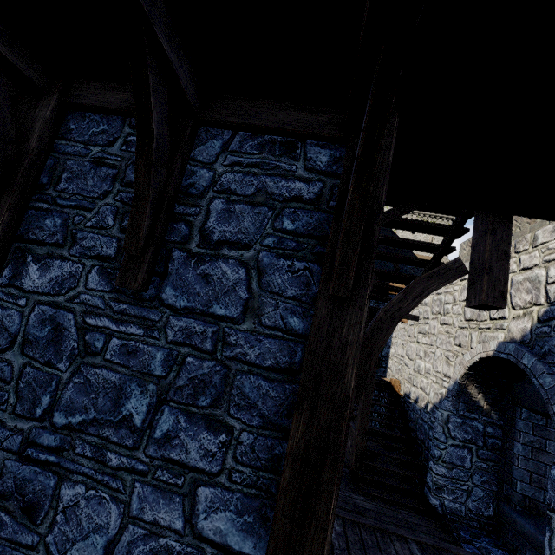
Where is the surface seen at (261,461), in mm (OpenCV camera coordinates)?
(-106, 1216, 1831)

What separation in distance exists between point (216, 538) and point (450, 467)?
6.66 metres

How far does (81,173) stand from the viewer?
245 centimetres

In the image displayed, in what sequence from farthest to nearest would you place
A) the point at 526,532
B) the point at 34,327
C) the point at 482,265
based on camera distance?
the point at 526,532, the point at 482,265, the point at 34,327

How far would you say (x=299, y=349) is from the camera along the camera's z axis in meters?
1.95

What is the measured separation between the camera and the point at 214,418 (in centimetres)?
192

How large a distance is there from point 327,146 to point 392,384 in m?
10.0

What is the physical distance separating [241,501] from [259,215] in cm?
198

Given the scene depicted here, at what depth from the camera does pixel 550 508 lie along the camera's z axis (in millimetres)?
3514

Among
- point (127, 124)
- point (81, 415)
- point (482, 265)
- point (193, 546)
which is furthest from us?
point (482, 265)

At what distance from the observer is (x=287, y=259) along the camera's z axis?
82.4 inches

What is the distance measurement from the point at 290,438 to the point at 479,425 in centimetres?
685

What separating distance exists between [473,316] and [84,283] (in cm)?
748

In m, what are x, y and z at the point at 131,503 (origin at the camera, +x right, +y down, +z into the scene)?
(-0.98, 1.51, 1.86)

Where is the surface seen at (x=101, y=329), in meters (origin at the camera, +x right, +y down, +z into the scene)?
(-1.36, 0.40, 2.13)

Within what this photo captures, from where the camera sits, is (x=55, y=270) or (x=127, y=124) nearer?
(x=55, y=270)

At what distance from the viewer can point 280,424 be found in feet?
6.12

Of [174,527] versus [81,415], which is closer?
[174,527]

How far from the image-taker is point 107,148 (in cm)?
247

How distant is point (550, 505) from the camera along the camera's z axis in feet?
11.6

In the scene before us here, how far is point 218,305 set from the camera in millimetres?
2076

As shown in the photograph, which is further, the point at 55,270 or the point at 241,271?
the point at 55,270

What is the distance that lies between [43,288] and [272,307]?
1881mm
